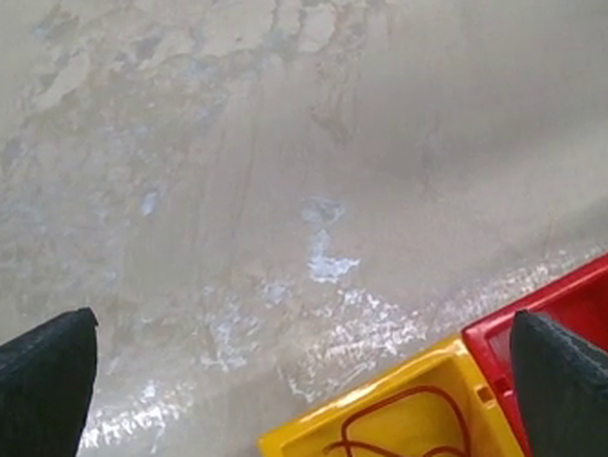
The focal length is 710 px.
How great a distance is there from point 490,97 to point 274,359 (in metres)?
0.235

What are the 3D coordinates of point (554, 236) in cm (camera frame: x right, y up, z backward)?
(16.9, -0.5, -47.3)

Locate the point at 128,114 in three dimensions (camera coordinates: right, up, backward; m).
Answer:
(-0.118, 0.078, -0.486)

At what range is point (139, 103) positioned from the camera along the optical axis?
48.9 cm

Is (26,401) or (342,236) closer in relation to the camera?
(26,401)

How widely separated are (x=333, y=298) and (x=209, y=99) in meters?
0.161

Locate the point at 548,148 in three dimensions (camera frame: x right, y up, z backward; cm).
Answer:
(17.2, 5.6, -48.9)

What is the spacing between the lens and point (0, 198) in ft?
1.536

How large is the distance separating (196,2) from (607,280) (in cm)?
33.6

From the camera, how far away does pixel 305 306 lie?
1.495ft

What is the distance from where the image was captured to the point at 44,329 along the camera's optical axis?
12.8 centimetres

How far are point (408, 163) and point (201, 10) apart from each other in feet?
0.605

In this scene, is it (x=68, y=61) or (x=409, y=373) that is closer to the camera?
(x=409, y=373)

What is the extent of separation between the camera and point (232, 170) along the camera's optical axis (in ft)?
1.567

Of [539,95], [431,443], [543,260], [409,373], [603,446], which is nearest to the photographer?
[603,446]

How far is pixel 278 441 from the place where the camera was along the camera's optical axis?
0.357 metres

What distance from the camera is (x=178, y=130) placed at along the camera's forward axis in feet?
1.588

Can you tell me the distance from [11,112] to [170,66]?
110mm

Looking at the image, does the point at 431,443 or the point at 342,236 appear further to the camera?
the point at 342,236

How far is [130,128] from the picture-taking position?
483 millimetres

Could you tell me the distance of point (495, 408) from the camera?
366 mm

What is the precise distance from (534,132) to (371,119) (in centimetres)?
11.5

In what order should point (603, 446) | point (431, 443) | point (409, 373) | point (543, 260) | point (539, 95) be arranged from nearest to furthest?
1. point (603, 446)
2. point (409, 373)
3. point (431, 443)
4. point (543, 260)
5. point (539, 95)
